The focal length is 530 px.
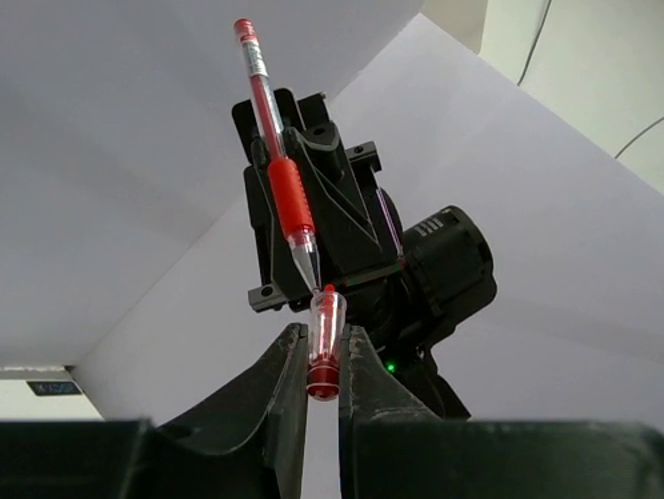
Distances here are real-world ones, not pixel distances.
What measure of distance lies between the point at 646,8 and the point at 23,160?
1802mm

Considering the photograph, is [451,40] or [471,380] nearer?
[471,380]

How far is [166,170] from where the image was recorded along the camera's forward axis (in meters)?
0.817

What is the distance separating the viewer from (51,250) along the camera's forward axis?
0.750 meters

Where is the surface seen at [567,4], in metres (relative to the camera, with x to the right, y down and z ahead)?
(0.757, -0.785, 1.694)

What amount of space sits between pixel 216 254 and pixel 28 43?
519mm

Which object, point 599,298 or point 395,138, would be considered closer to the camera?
point 599,298

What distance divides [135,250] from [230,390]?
86.0cm

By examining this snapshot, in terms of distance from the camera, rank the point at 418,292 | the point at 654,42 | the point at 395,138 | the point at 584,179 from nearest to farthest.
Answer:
the point at 418,292 < the point at 584,179 < the point at 395,138 < the point at 654,42

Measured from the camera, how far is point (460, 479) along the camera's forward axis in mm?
31

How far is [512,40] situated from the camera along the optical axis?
170.7 centimetres

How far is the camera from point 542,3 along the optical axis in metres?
1.714

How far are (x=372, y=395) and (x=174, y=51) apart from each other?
2.221ft

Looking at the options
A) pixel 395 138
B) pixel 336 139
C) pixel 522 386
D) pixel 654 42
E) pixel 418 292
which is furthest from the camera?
pixel 654 42

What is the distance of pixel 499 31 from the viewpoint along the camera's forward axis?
172.6cm

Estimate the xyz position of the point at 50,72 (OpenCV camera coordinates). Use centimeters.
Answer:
(-30.1, -18.8, 57.3)

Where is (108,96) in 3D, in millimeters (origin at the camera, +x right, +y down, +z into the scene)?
(-270, -184, 648)

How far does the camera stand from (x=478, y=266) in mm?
342

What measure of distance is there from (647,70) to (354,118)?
1.130 m

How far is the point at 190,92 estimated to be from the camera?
29.22 inches

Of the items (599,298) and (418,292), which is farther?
(599,298)

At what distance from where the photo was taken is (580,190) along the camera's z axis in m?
0.887

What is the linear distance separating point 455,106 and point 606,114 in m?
0.876
